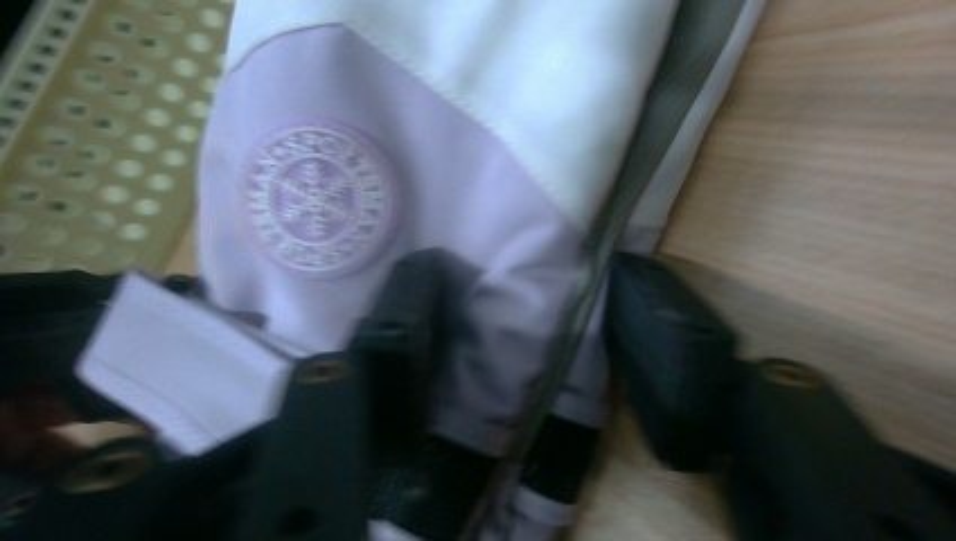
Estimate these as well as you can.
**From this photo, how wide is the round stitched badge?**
It's about 30 millimetres across.

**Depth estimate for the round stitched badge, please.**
About 100 millimetres.

